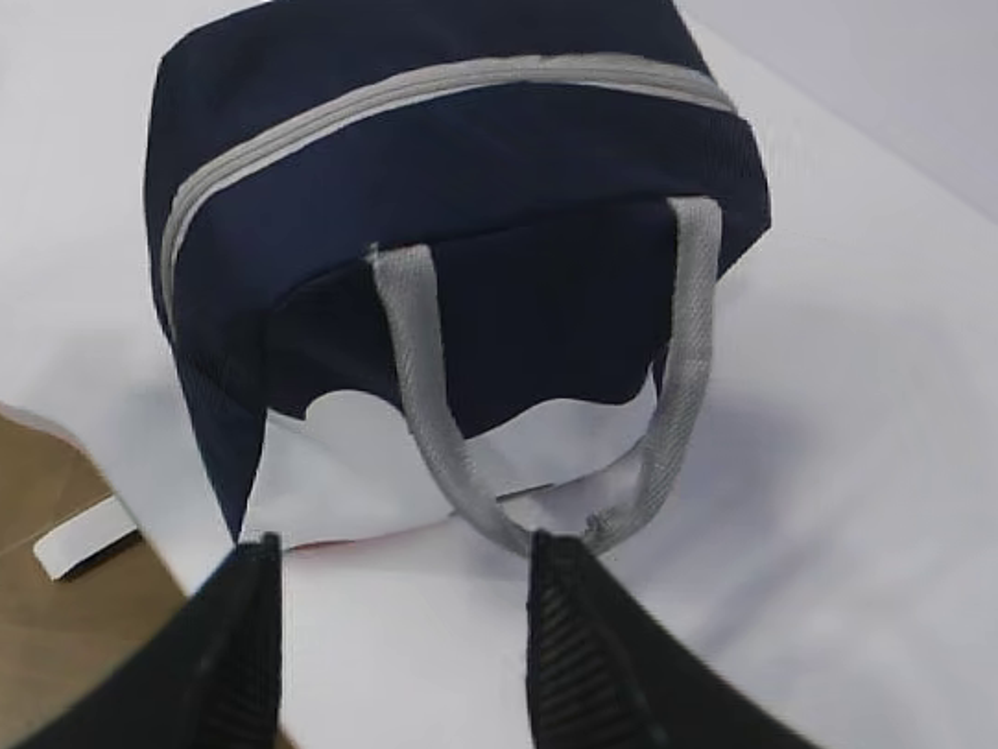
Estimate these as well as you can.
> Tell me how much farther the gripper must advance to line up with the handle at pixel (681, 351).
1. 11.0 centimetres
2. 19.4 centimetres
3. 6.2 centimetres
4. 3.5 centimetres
2
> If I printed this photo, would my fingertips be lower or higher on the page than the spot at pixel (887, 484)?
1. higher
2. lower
2
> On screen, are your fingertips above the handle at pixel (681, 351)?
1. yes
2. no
2
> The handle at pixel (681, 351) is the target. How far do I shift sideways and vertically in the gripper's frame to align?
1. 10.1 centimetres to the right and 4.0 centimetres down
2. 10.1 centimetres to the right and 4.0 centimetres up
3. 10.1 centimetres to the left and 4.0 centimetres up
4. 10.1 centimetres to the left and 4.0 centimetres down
1
